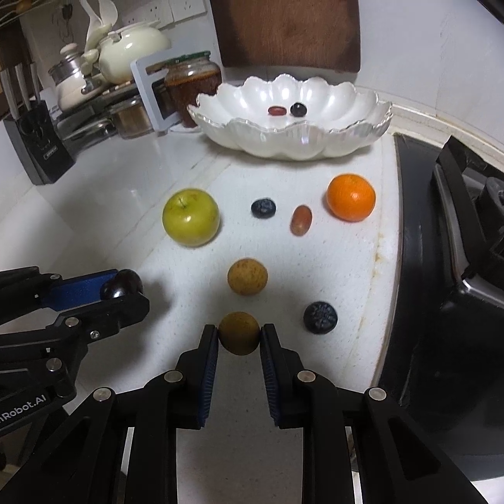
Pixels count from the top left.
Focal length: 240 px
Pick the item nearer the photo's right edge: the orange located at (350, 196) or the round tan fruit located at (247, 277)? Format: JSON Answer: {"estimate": "the orange"}
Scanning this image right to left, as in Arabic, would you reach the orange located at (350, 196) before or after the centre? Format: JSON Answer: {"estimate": "before"}
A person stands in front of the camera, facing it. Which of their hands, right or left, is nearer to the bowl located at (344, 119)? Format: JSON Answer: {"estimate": "left"}
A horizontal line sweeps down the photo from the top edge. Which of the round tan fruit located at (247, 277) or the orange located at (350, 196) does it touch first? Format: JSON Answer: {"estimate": "the orange"}
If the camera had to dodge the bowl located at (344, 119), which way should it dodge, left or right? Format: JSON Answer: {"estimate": "left"}
